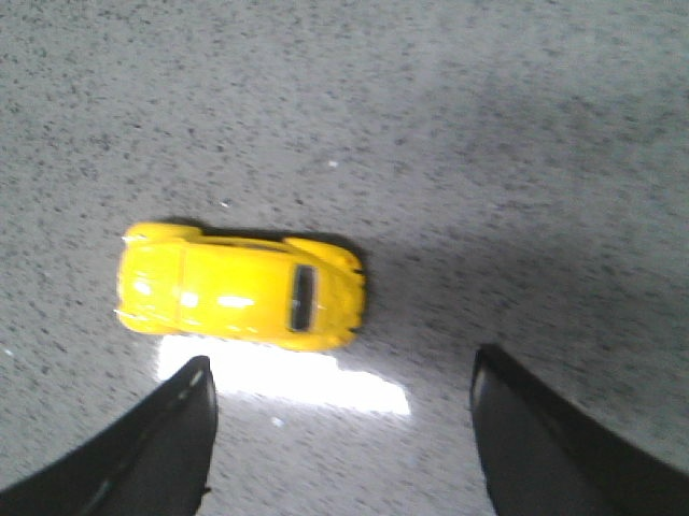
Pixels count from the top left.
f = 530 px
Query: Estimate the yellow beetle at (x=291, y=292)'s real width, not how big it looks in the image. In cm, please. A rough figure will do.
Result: I'd put it at 4 centimetres.
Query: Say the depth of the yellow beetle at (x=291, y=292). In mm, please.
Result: 208 millimetres or so.
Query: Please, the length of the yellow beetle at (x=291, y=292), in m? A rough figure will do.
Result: Looks like 0.10 metres.
